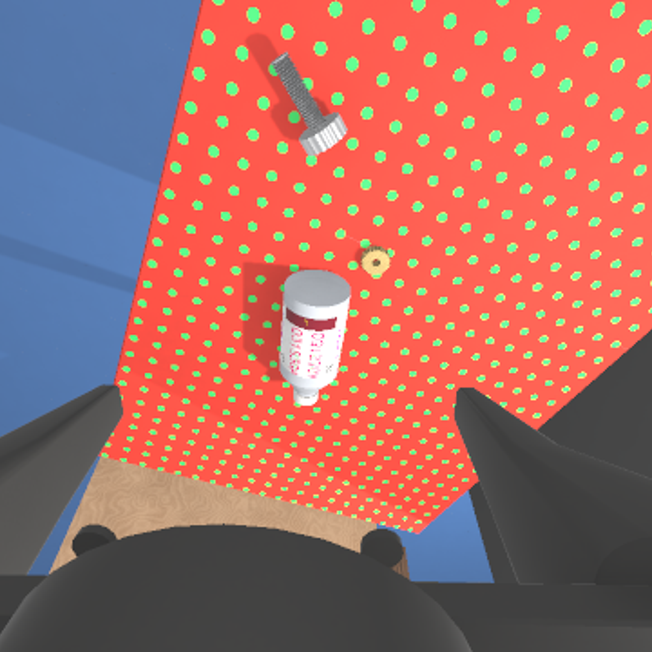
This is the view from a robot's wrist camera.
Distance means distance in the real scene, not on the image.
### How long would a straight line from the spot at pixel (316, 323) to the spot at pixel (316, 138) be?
16.6 cm.

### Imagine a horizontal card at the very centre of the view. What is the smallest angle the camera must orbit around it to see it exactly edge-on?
52°.

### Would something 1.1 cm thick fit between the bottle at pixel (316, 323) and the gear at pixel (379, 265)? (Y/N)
Y.

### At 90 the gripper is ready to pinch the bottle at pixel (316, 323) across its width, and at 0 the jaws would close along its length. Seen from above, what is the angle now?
84°.

